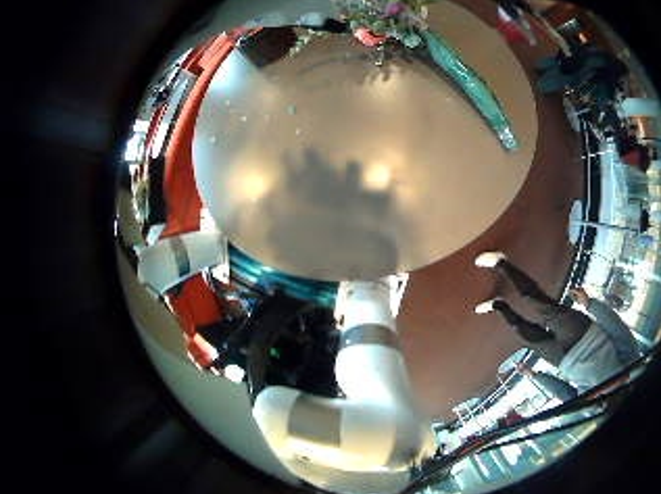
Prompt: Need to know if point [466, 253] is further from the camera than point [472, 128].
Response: yes

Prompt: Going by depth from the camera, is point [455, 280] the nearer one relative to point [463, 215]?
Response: no

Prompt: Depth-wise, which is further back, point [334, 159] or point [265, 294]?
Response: point [265, 294]

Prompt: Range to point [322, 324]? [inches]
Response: 16 inches

